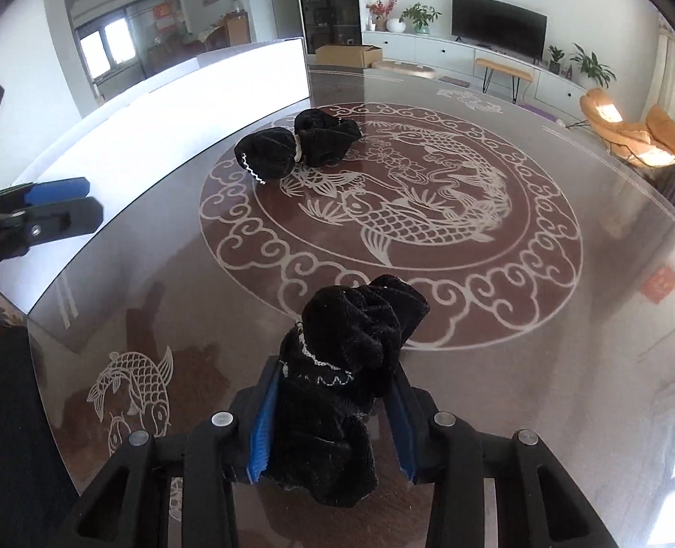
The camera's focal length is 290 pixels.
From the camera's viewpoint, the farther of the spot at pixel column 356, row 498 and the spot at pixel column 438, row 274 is the spot at pixel column 438, row 274.
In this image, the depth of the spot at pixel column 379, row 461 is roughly 11.0 cm.
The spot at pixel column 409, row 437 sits 6.8 cm from the camera.
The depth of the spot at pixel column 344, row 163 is 25.3 cm.
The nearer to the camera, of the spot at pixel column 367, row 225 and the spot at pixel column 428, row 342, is the spot at pixel column 428, row 342.
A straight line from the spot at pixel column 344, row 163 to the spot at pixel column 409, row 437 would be 23.7 cm long.
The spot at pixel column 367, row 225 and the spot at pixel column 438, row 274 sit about 6.1 cm from each other.
